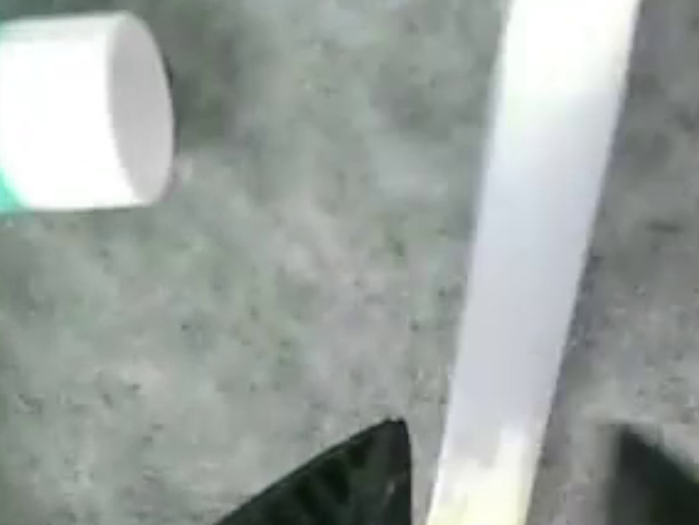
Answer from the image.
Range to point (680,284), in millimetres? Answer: 133
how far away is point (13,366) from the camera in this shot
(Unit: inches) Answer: 6.0
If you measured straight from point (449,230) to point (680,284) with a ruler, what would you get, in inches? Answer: 1.2
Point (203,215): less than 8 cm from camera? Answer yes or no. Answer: no
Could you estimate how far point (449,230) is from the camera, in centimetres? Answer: 13.5
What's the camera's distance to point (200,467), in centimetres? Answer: 15.4
